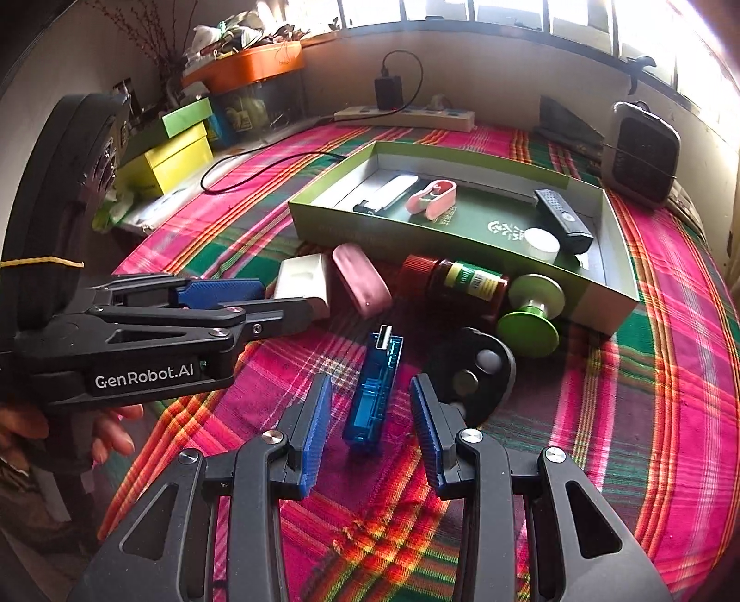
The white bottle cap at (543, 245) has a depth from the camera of 6.2 inches.
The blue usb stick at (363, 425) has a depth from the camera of 4.2 inches.
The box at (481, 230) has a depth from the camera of 7.9 inches.
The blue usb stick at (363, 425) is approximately 0.6 inches in width.
